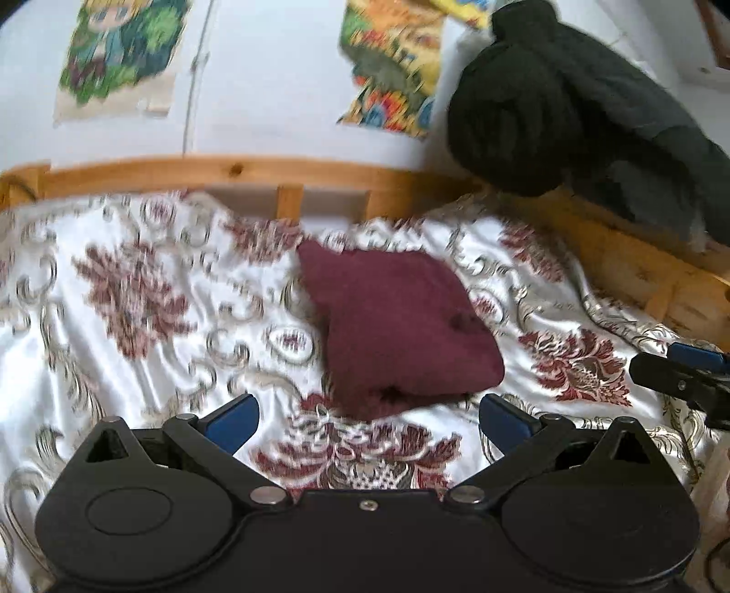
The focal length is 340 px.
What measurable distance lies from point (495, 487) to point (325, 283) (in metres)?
0.355

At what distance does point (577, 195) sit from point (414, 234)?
36.1 cm

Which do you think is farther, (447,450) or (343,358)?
(343,358)

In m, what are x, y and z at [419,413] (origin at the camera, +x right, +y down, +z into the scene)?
(0.049, 0.095, 0.316)

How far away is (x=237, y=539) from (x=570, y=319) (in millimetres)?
542

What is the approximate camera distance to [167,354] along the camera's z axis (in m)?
0.303

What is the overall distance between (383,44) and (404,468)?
790mm

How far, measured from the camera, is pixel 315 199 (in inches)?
25.41

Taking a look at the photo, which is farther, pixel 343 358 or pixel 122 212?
pixel 122 212

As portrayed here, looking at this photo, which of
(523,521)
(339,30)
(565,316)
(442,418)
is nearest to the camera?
(523,521)

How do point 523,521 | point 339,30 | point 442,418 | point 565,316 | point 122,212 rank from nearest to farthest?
point 523,521, point 442,418, point 122,212, point 565,316, point 339,30

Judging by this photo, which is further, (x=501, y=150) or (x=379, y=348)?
(x=501, y=150)

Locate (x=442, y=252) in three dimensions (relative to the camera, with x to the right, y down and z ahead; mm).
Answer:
(134, -112, 603)

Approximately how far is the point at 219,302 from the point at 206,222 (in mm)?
178

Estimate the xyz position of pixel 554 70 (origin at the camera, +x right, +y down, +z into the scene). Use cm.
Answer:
(32.7, -43.0, 42.0)

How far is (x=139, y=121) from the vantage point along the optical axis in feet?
1.475

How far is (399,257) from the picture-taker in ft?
1.596

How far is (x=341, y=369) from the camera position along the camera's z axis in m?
0.307

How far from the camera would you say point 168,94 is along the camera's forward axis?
454 mm

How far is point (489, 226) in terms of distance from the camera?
0.624m

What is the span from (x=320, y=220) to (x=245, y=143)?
0.224m

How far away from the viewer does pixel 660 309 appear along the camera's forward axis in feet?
1.565

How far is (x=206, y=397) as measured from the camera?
0.930 feet
